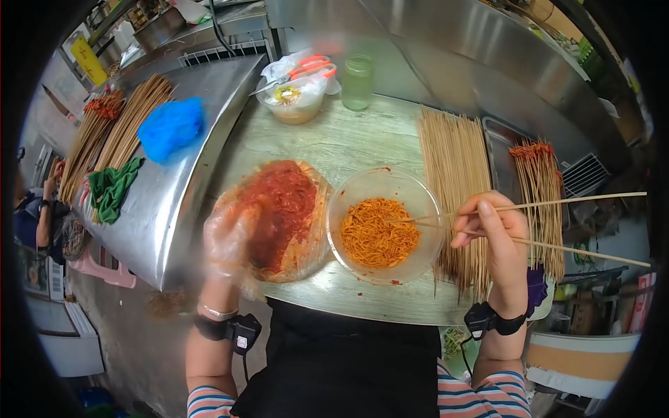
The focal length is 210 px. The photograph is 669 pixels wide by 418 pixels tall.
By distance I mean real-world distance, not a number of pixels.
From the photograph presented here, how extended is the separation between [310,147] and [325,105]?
135mm

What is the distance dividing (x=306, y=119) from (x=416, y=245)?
0.361 metres

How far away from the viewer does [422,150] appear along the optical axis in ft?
1.525

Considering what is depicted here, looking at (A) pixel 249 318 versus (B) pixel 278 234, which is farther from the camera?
(B) pixel 278 234

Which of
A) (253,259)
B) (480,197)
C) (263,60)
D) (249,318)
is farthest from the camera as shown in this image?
(263,60)

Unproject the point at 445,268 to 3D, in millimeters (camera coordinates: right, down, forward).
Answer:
(214, 113, 378)

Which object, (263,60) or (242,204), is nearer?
(242,204)

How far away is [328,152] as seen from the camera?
460 millimetres

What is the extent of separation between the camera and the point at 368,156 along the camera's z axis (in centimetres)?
45.6

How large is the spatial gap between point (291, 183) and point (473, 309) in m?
0.340

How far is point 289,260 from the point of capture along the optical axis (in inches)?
13.08

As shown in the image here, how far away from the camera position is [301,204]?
353 millimetres

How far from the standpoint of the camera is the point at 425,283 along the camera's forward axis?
0.375m

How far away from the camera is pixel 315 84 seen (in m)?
0.400

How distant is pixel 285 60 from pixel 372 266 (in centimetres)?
49.2

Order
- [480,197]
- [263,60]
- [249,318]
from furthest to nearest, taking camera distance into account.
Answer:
[263,60]
[249,318]
[480,197]

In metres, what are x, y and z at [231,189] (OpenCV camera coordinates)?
(-0.197, -0.040, 0.357)

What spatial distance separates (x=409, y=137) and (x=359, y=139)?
4.80 inches

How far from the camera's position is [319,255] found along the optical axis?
12.93 inches

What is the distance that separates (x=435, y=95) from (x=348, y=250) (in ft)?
1.546

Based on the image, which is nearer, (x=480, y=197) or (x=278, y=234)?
(x=480, y=197)

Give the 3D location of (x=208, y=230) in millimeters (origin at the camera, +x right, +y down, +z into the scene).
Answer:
(-164, 24, 232)

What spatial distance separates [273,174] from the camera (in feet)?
1.186
